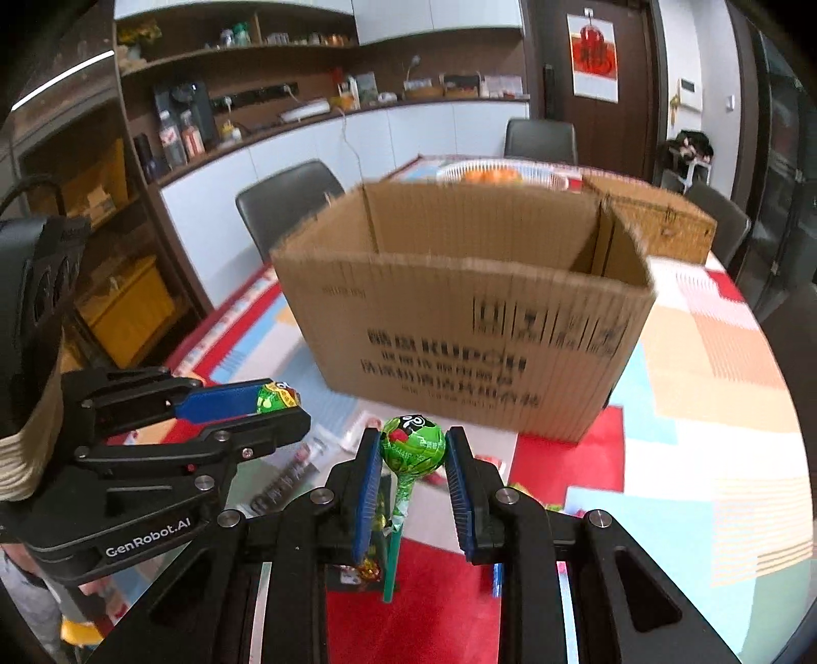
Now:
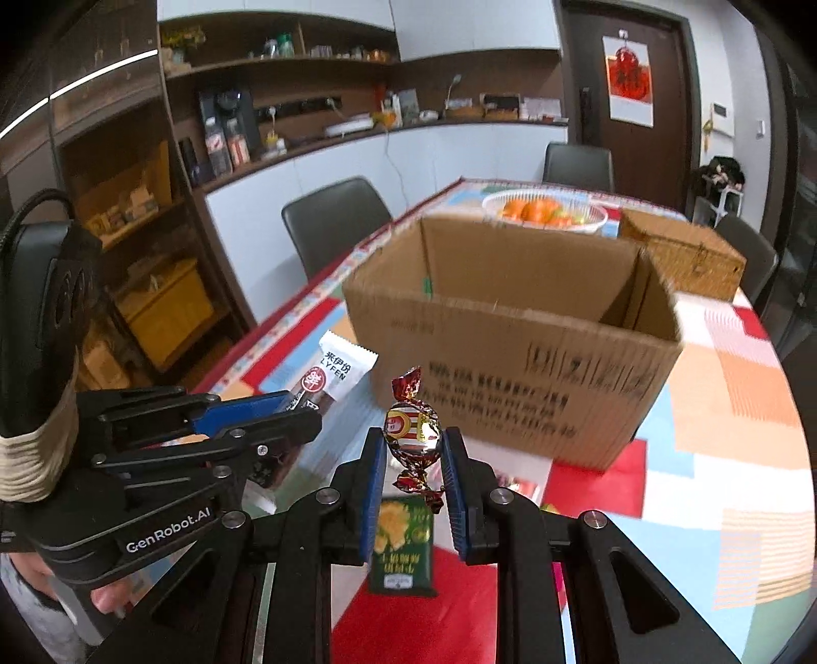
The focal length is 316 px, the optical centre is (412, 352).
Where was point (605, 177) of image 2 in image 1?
[568, 151]
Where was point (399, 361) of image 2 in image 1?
[335, 332]
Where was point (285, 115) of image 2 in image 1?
[241, 104]
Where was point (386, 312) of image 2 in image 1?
[316, 278]
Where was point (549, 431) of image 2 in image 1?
[510, 400]
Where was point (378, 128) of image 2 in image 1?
[335, 112]
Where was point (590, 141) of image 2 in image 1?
[552, 117]
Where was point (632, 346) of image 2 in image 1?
[595, 293]
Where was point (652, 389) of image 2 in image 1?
[624, 345]
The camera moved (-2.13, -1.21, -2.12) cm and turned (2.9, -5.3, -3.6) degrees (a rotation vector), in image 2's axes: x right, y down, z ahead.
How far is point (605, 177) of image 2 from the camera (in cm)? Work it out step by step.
In image 1: (568, 151)
Lens distortion: too large to triangulate
Depth by eye ~ 119.1 cm
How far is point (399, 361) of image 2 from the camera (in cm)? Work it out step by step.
In image 1: (335, 332)
Lens distortion: small
Without the rotation = (335, 332) rotated by (-2.9, 5.3, 3.6) degrees = (366, 344)
Parallax in x = 366 - 399 = -33 px
Pixels from centre = 366 - 412 = -46 px
Depth = (focal length * move right - pixels from centre * move ahead) / parallax = (316 * (-2.13) - (-46) * (-2.12)) / (-33) = (-673.08 - 97.52) / (-33) = -770.6 / (-33) = 23.4 cm
